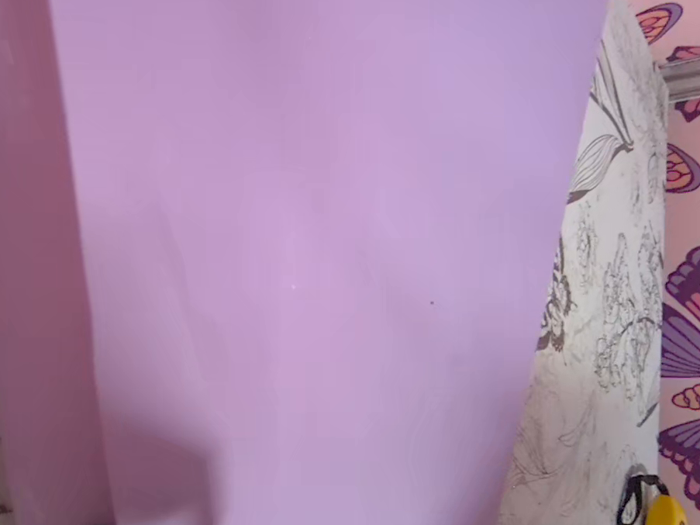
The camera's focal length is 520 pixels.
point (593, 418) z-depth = 0.49m
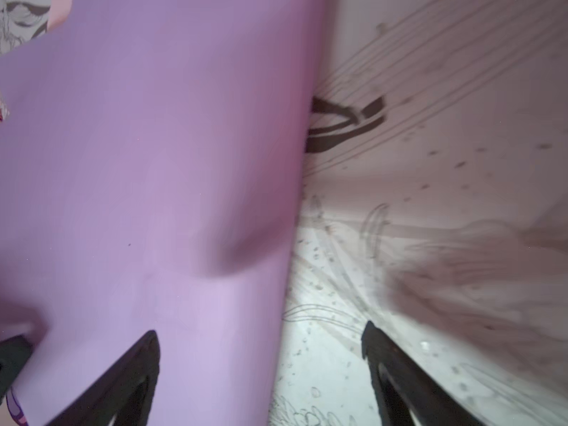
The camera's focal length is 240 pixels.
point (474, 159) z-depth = 0.09m
